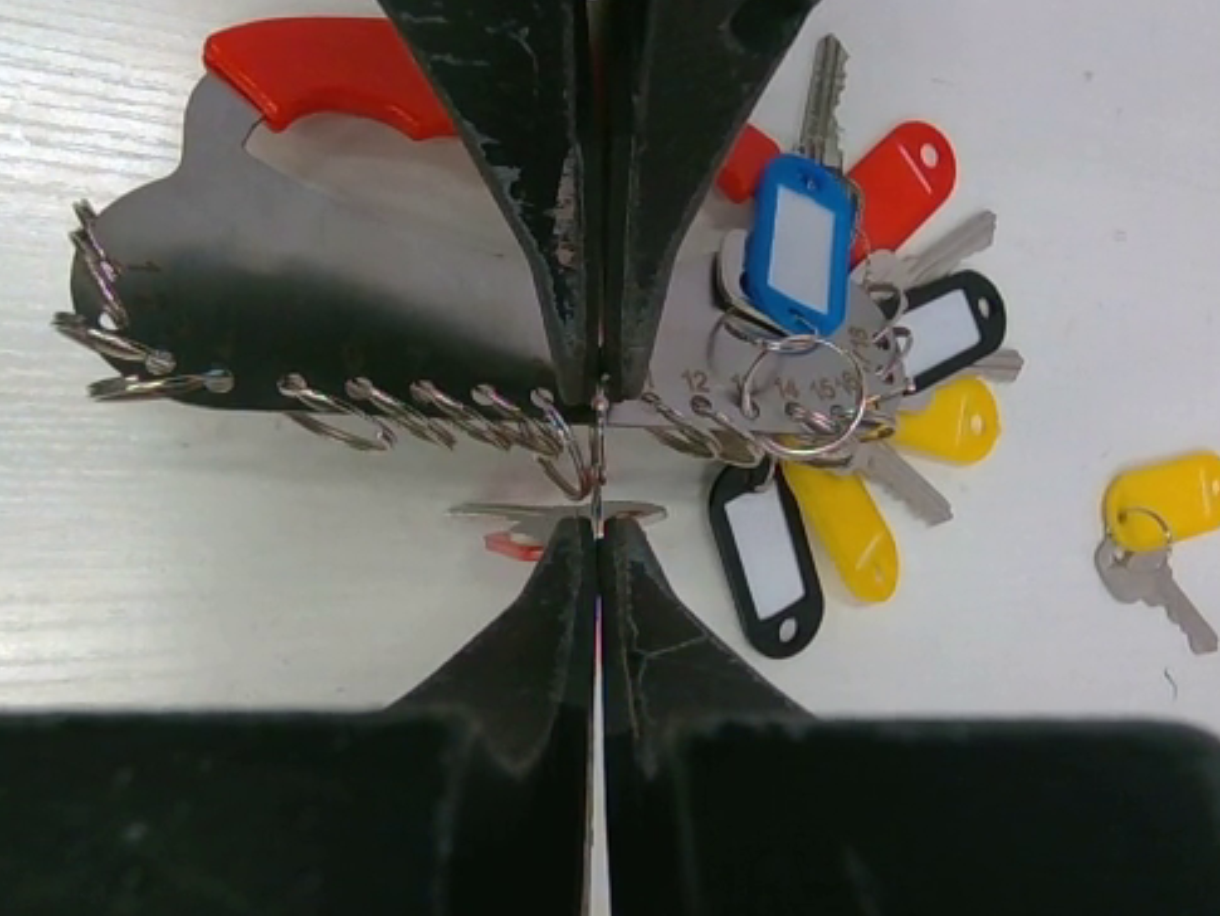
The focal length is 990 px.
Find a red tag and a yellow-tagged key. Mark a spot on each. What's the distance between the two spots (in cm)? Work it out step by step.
Red tag: at (906, 174), depth ≈ 23.2 cm
Yellow-tagged key: at (833, 502), depth ≈ 22.3 cm
Gap in the image plane ≈ 7.9 cm
Depth gap = 23.2 − 22.3 = 0.9 cm
Straight-line distance = √(gap in the image plane² + depth gap²) = √(7.9² + 0.9²) = 8.0 cm
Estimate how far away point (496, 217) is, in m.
0.200
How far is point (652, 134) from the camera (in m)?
0.103
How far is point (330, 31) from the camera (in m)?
0.173
